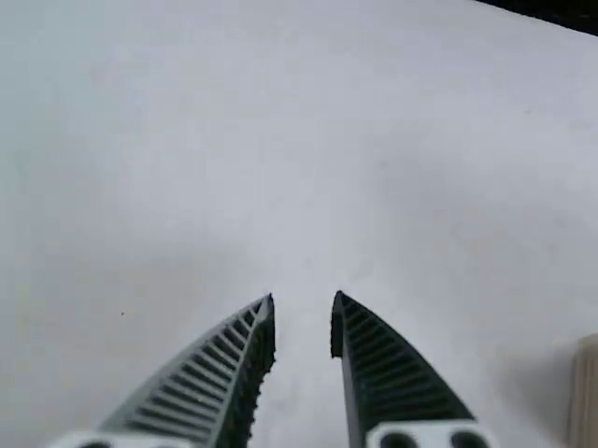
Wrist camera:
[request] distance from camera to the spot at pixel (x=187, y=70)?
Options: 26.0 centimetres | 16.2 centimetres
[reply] 26.0 centimetres
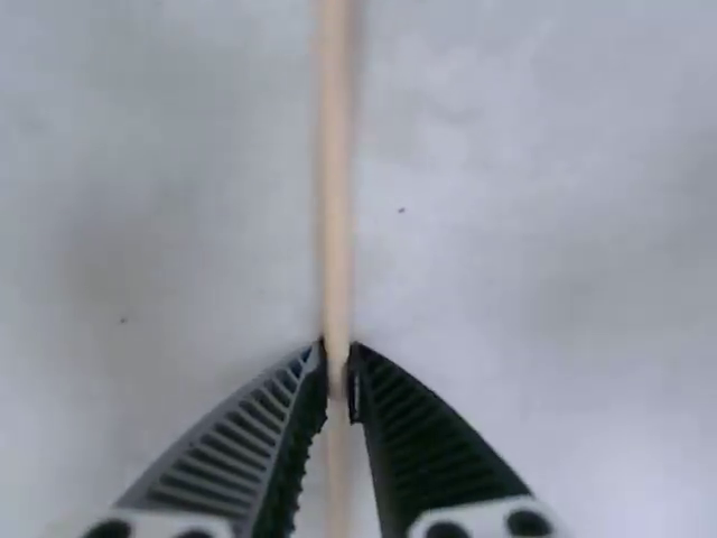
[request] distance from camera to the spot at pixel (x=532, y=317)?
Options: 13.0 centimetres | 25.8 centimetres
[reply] 13.0 centimetres
